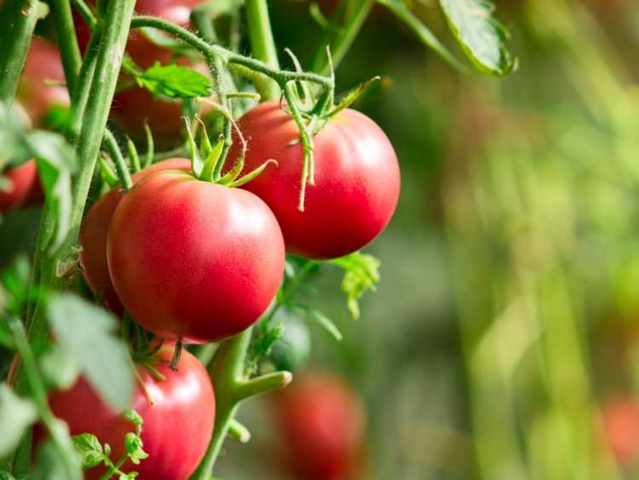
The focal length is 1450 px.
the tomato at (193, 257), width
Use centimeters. 8
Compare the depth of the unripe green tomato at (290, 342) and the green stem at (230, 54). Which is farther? unripe green tomato
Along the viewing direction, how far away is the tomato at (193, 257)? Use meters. 0.61
